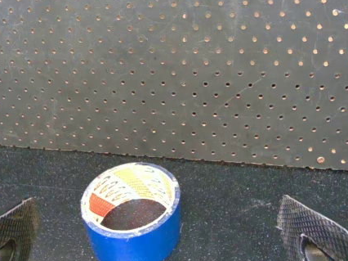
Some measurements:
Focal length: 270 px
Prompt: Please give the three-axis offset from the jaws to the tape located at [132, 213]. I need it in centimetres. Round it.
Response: Move the gripper 3 cm to the left, 15 cm down and 13 cm forward.

